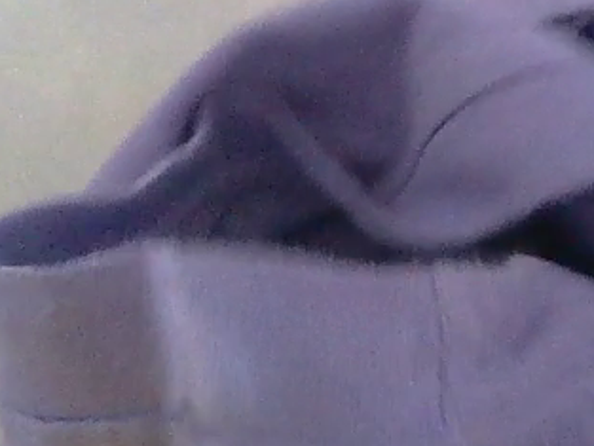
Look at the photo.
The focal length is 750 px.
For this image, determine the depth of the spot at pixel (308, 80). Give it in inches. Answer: roughly 4.5 in
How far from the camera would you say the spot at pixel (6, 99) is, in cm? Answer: roughly 15.1 cm
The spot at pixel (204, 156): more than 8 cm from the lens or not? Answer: yes
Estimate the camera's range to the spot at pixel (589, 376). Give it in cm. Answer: roughly 6.8 cm
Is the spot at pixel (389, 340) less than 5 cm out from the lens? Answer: no
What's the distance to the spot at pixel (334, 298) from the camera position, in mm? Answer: roughly 75 mm
